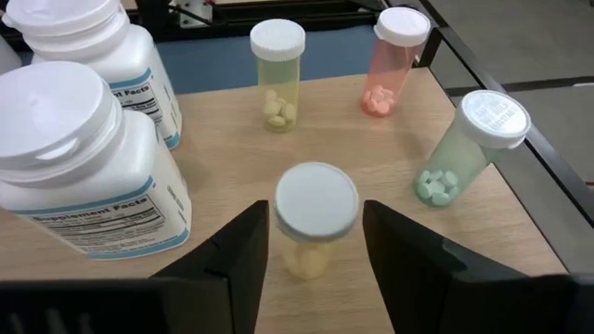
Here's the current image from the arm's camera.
Q1. If a robot sorting these two by position mixed up its rule and ordered them left-to-right instead of right-to-left, which comes first, the yellow vial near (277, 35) or the pink bottle near (403, 27)?
(A) the pink bottle (B) the yellow vial
A1. (B) the yellow vial

Q2. If I drag the white cylindrical bottle near (91, 182) straight toward the yellow vial, which way does it move in the image, right or left?
(A) left (B) right
A2. (B) right

Q3. If a box is put right beside the white cylindrical bottle near (91, 182) on its right-hand side in the picture, is it horizontally closer to the pink bottle near (403, 27) than the white cylindrical bottle near (91, 182) is?
(A) yes (B) no
A3. (A) yes

Q4. Suppose the lens is sharp at the distance of the white cylindrical bottle near (91, 182). Is the yellow vial blurry from being behind the focus or in front of the focus?
(A) in front of the focus (B) behind the focus
A4. (B) behind the focus

Q5. If the two objects were actually the same size, which would look smaller in the image, the white cylindrical bottle near (91, 182) or the pink bottle near (403, 27)?
(A) the white cylindrical bottle (B) the pink bottle
A5. (B) the pink bottle

